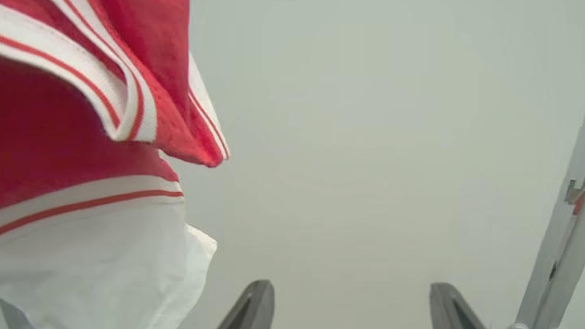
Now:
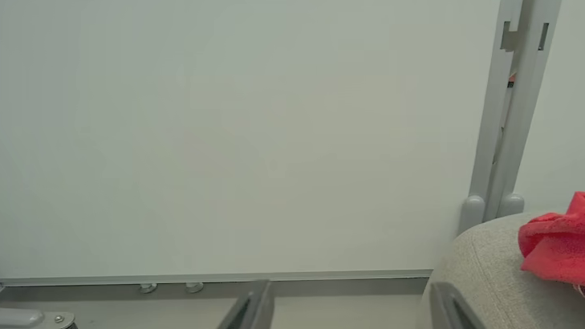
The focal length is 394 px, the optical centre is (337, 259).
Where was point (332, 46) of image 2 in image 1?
[412, 172]
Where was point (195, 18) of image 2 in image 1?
[301, 131]
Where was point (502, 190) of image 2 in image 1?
[549, 323]
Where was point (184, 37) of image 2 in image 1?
[287, 144]
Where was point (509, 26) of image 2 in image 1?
[575, 184]
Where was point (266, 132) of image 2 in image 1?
[337, 232]
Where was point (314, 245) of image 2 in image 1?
out of view
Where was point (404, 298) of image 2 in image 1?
out of view
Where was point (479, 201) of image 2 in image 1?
out of view
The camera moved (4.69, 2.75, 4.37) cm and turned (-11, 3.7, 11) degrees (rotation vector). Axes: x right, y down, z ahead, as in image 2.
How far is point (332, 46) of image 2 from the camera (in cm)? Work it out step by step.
Match in image 1: (412, 172)
Lens distortion: small
Corrected for the turn = (412, 172) rotated by (11, -3.7, -11) degrees = (364, 78)
Disparity in x = 364 - 332 = 32 px
Pixels from centre = 364 - 337 = 27 px
Depth = (focal length · move right - pixels from centre · move ahead) / disparity = (394 · 4.69 - 27 · 4.37) / 32 = (1847.86 - 117.99) / 32 = 1729.87 / 32 = 54.1 cm
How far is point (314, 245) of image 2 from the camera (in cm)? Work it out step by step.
Match in image 1: out of view, so can't triangulate
Depth ≈ 71.4 cm
